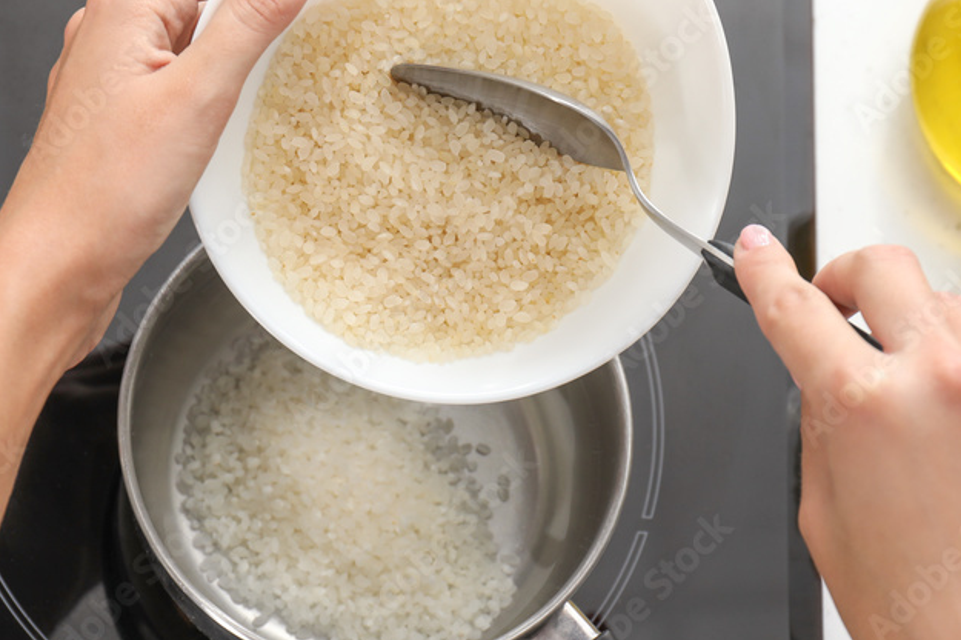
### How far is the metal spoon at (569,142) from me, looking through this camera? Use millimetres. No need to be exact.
437

